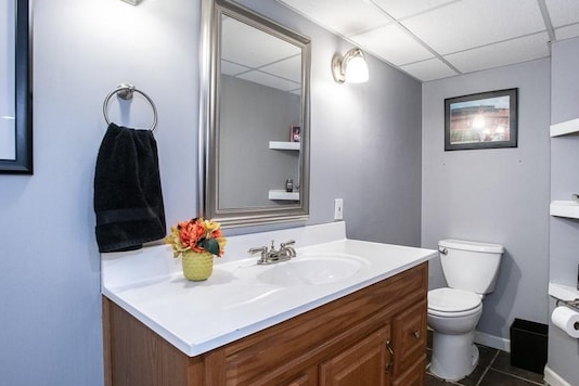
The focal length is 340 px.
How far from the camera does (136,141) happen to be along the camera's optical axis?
1.11 metres

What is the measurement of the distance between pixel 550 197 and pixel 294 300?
189 cm

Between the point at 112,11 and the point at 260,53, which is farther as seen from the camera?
the point at 260,53

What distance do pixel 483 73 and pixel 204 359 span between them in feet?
8.71

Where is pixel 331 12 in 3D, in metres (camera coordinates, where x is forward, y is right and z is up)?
(1.68, 0.21, 0.89)

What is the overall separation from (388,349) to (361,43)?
5.52 feet

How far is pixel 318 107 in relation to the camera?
183 centimetres

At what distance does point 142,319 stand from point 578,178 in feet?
7.48

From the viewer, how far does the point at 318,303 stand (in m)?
0.99

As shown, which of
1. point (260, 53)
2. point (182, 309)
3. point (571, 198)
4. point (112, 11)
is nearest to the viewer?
point (182, 309)

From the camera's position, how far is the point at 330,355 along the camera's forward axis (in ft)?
3.51

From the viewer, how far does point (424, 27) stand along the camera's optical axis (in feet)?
5.90

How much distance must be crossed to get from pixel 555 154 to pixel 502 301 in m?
1.11

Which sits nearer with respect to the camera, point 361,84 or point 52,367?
point 52,367

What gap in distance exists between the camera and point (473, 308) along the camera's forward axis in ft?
6.40

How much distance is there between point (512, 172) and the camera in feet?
7.65

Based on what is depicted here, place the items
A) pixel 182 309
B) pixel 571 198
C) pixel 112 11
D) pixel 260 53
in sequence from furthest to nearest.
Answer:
pixel 571 198 > pixel 260 53 > pixel 112 11 > pixel 182 309

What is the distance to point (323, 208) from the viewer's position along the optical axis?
6.14ft

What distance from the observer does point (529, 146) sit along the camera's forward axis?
2256mm

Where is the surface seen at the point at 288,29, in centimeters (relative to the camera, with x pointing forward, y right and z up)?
(164, 0, 78)

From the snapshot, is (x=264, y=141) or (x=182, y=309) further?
(x=264, y=141)

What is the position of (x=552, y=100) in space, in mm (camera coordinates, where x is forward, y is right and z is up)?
(1955, 1573, 554)

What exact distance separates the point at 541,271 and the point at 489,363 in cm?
72
